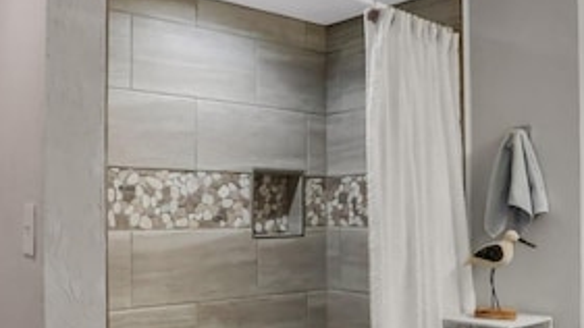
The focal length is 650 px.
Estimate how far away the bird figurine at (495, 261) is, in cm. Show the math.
Edge pixels: (510, 229), (482, 317)
Real size ≈ 36.4 cm
Apparent size = √((510 - 482)² + (317 - 229)²) = 92 px
Distance = focal length · real size / apparent size = 650 · 36.4 / 92 = 257.2 cm
